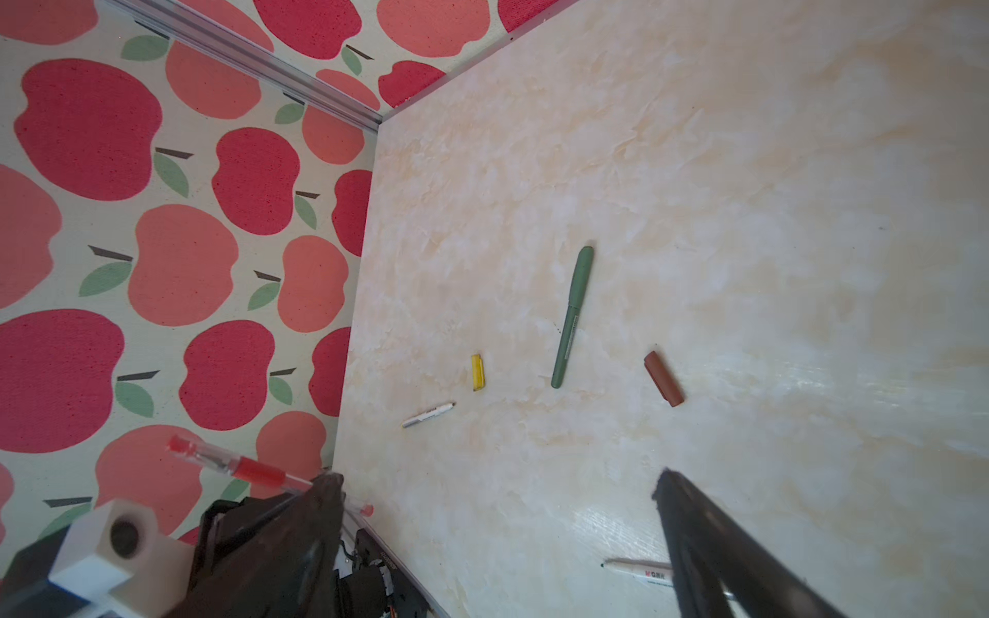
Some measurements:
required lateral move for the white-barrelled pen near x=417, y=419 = Left
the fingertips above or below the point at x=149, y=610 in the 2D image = Above
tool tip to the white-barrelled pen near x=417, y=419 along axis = 31.8 cm
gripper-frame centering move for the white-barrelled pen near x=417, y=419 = 12.0 cm to the left, 28.9 cm down
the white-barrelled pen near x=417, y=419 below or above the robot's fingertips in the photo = Above
